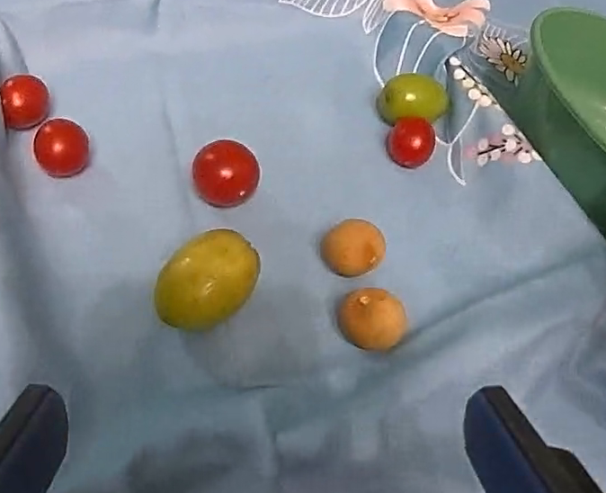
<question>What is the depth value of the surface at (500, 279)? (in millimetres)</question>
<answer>The distance from the camera to the surface at (500, 279) is 266 mm.</answer>
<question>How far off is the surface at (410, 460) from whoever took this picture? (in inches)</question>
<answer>From the viewpoint of this photo, the surface at (410, 460) is 6.9 in away.</answer>
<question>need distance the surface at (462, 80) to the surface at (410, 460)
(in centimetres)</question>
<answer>The segment joining the surface at (462, 80) and the surface at (410, 460) has a length of 23.7 cm.</answer>
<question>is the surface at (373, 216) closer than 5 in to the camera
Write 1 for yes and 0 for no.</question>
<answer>0</answer>
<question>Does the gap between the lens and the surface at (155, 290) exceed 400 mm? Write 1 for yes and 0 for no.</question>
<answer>0</answer>
